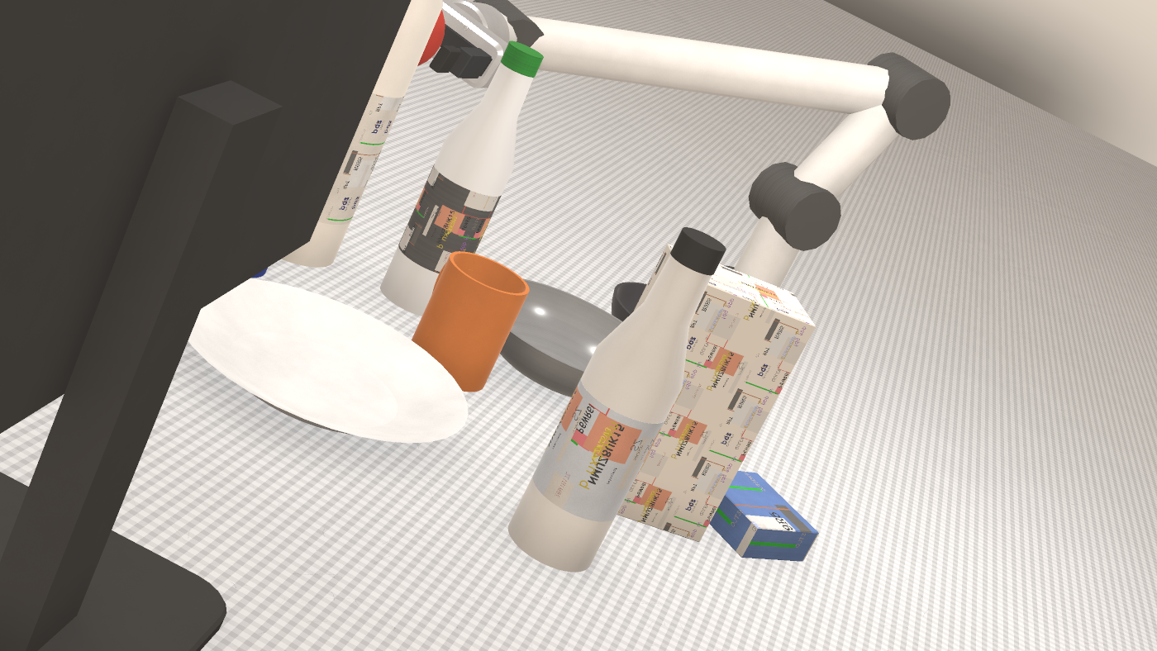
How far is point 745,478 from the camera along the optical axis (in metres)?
1.280

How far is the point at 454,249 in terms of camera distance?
134.7 cm

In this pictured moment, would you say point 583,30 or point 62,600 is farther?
point 583,30

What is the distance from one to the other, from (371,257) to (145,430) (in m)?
0.699

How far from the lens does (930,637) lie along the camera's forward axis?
1234 millimetres

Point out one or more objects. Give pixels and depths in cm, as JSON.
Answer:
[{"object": "plate", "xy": [328, 364], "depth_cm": 119.0}, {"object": "mug", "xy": [470, 316], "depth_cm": 123.8}]

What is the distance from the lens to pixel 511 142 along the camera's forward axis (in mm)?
1332

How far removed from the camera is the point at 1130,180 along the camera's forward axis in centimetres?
472.3

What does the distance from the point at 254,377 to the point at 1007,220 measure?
2.256m

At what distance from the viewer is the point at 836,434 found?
5.123 feet

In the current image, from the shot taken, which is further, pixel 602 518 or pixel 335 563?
pixel 602 518

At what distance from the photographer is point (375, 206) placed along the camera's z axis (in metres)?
1.567

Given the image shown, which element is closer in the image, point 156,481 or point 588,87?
point 156,481

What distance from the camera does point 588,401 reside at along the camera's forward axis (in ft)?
3.417

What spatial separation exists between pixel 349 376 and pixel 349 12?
0.402 meters

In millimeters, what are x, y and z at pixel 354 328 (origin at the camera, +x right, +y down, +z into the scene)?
(-167, 2, 1240)

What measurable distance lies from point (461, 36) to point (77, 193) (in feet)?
3.102

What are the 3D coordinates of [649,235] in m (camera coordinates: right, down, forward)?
(0.081, -0.102, 1.904)
